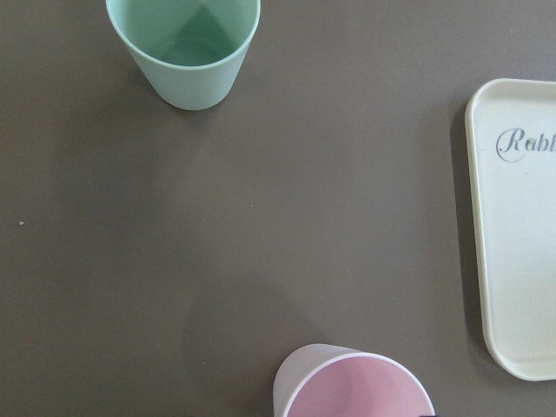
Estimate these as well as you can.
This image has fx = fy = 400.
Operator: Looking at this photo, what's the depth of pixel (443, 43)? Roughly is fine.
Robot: About 32cm from the camera.
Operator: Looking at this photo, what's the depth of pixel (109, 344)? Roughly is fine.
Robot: About 25cm from the camera.
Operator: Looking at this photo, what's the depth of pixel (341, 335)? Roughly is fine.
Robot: About 27cm from the camera.
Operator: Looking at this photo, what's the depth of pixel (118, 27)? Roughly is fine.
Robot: About 20cm from the camera.
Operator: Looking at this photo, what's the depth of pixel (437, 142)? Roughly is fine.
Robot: About 30cm from the camera.
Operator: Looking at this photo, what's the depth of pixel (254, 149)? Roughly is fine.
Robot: About 28cm from the camera.
